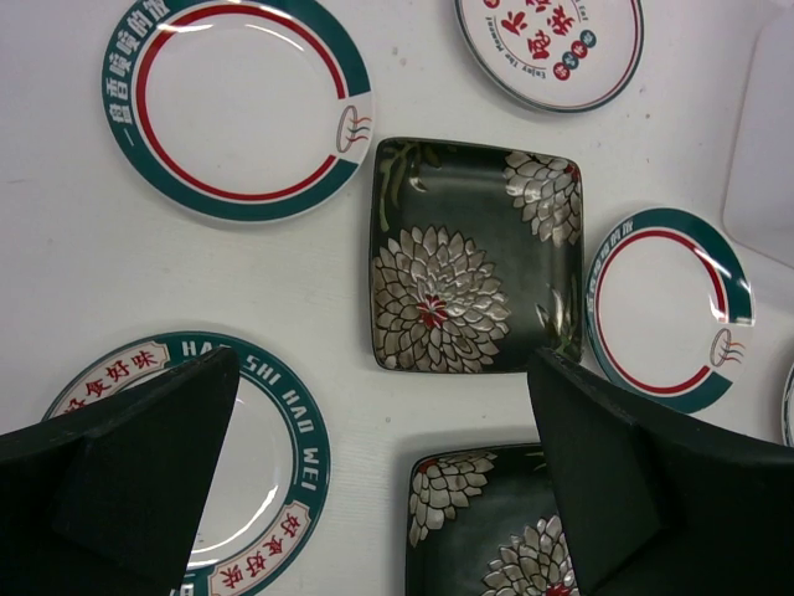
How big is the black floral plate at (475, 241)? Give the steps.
Actual size: about 18.9 cm
Edge pixels: (474, 371), (478, 145)
Size in the image = sqrt((478 - 474)^2 + (371 - 145)^2) = 226 px
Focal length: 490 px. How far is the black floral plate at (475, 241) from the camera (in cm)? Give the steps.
Depth = focal length * actual size / size in the image = 490 * 18.9 / 226 = 41.0 cm
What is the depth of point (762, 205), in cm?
45.1
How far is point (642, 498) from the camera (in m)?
0.081
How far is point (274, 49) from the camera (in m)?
0.386
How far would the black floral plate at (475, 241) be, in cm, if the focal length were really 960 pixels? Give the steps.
Depth = focal length * actual size / size in the image = 960 * 18.9 / 226 = 80.3 cm
